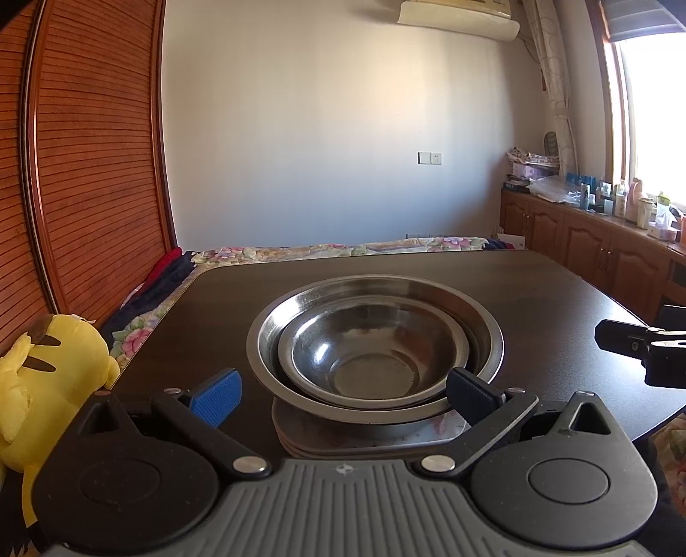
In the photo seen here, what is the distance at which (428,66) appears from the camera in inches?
69.14

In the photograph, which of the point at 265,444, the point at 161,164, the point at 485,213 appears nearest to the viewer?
the point at 265,444

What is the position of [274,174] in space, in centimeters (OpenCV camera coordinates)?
(-49.1, -85.3, 204.5)

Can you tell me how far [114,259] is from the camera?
84.7cm

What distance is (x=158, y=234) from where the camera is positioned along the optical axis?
1.147 metres

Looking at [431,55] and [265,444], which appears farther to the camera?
[431,55]

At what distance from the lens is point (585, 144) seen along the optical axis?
1490 mm

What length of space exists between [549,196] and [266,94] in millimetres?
1942

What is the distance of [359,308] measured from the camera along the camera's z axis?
270mm

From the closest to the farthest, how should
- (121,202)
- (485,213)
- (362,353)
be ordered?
1. (362,353)
2. (121,202)
3. (485,213)

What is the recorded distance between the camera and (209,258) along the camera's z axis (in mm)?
1366

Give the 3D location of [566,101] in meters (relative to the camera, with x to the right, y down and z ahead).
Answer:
(1.503, -1.345, 1.470)

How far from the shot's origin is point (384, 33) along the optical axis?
5.383ft

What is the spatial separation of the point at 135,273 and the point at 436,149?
6.541 ft

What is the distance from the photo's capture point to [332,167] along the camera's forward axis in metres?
2.051

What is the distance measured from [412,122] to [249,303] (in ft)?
6.664

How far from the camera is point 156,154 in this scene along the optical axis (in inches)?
41.67

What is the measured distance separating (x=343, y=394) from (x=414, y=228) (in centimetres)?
216.5

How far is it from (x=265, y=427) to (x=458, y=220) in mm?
2309

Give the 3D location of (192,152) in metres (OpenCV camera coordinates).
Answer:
(-1.094, -1.038, 1.920)

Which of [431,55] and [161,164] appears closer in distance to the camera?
[161,164]

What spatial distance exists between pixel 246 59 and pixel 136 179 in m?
1.408
